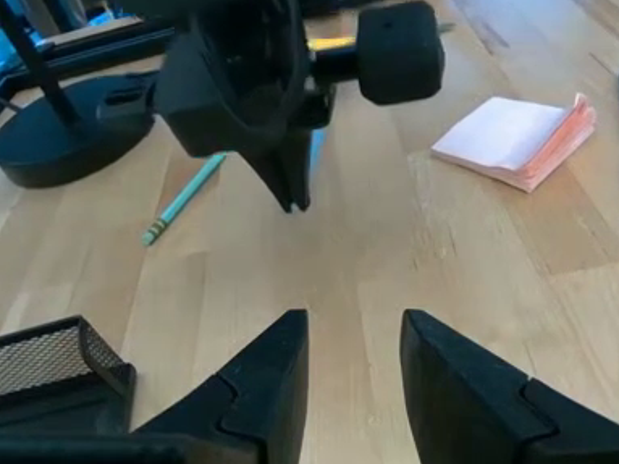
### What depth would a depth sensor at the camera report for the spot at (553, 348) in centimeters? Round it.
24 cm

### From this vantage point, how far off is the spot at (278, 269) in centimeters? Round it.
32 cm

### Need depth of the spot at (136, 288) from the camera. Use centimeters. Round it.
34 cm

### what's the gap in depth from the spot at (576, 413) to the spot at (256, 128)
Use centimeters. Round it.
17 cm

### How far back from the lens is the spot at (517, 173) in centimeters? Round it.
32 cm

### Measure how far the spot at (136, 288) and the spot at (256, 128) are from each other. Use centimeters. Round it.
16 cm

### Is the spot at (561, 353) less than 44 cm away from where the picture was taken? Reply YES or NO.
YES

